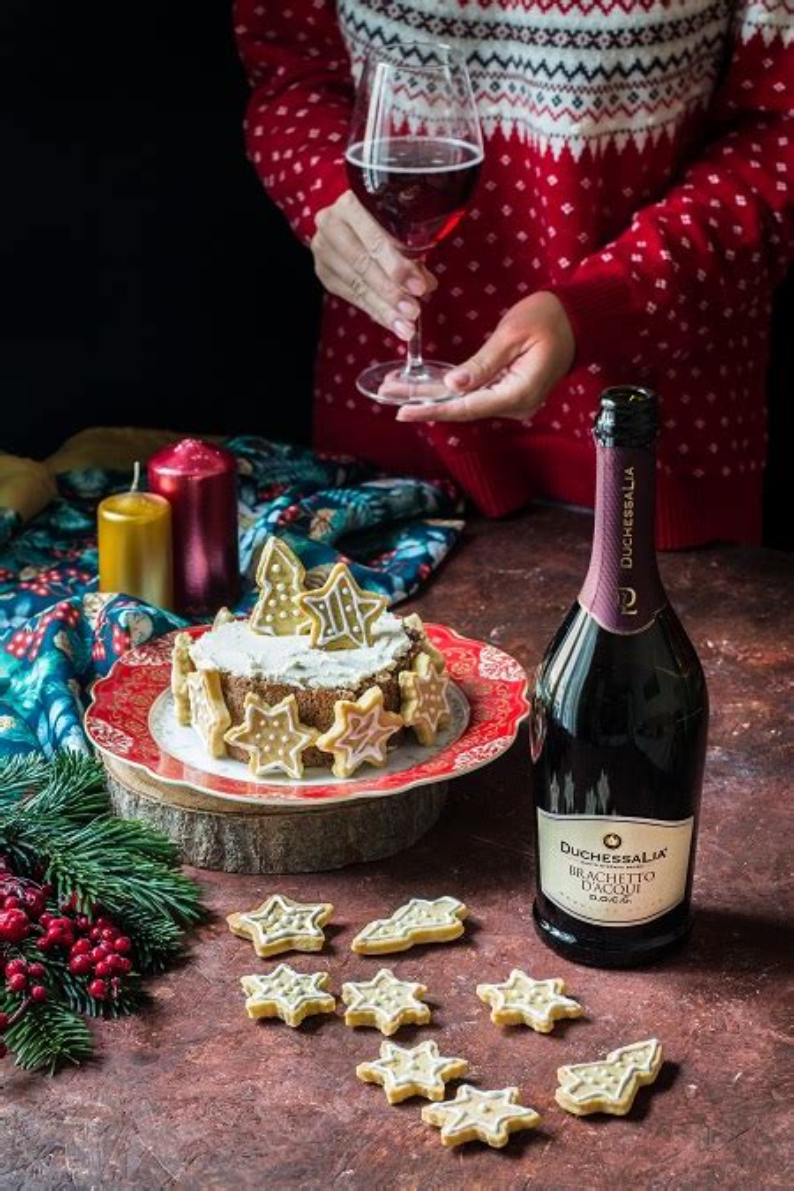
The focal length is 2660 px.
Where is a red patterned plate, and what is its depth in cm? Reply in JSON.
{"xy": [187, 763], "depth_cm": 147.7}
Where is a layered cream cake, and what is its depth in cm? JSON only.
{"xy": [309, 676], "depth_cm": 148.7}
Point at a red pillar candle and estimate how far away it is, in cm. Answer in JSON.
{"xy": [200, 523], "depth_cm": 184.0}
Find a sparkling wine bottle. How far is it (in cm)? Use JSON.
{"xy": [616, 726], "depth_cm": 136.1}
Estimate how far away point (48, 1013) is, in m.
1.35
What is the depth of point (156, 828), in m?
1.49
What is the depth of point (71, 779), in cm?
153.3
